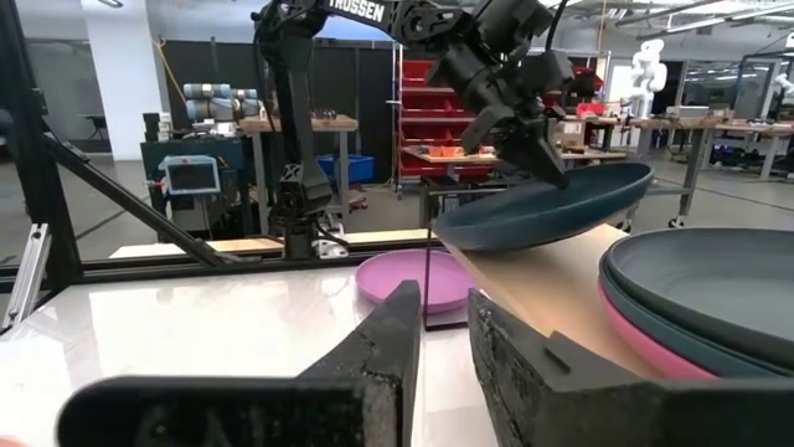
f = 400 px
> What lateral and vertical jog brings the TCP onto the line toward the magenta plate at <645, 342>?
Right by 0.10 meters, down by 0.06 meters
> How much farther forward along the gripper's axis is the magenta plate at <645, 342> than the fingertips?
Approx. 0.06 meters
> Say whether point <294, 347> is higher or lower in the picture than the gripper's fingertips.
Lower
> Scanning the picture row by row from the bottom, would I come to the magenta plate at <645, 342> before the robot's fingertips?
Yes
